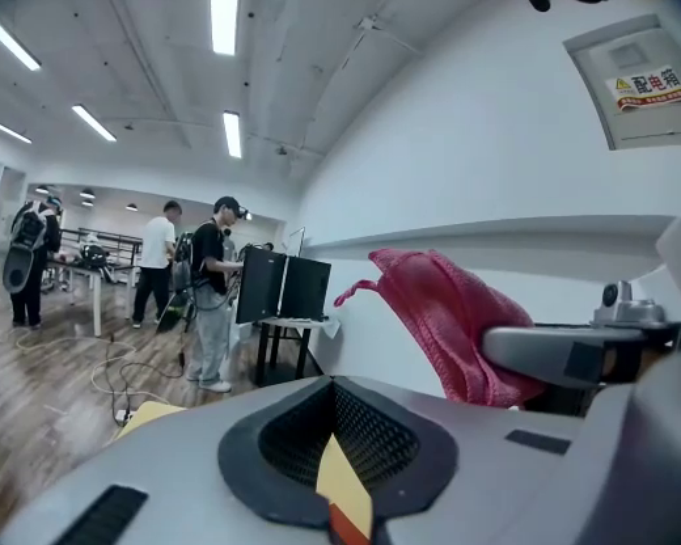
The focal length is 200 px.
Question: Would point <485, 258> be farther from the viewpoint than point <239, 123>?
A: No
B: Yes
Answer: A

Question: Figure out whether point <309, 349> or point <451, 320> is nearer the camera.
A: point <309, 349>
B: point <451, 320>
Answer: B

Question: Determine whether point <249, 350> or point <321, 191> is closer to the camera.
A: point <249, 350>
B: point <321, 191>
Answer: A

Question: What's the camera's distance to point <295, 131>?
A: 1.88 meters
B: 4.36 meters
C: 6.63 meters
D: 2.86 meters
Answer: D

